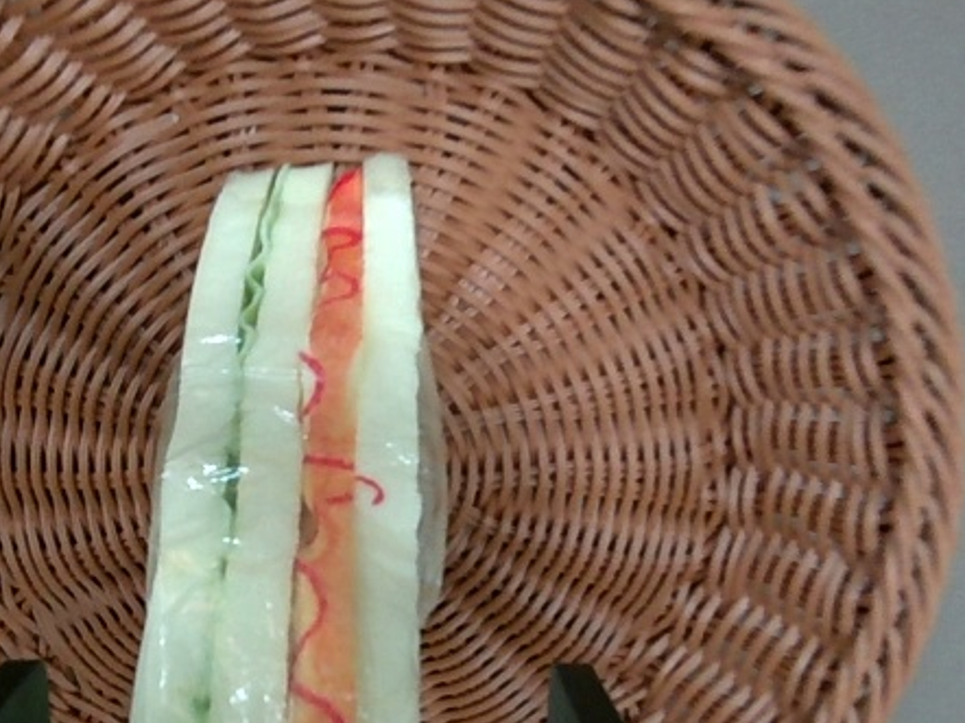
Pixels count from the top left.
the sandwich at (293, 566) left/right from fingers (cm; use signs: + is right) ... -0.1
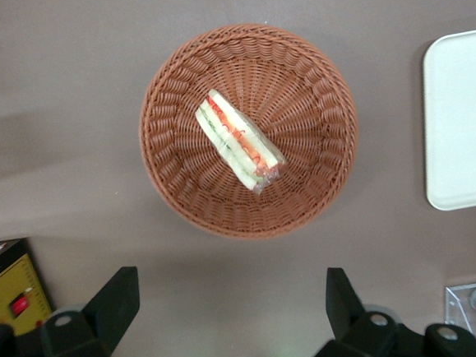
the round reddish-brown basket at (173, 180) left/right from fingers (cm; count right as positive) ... -10.9
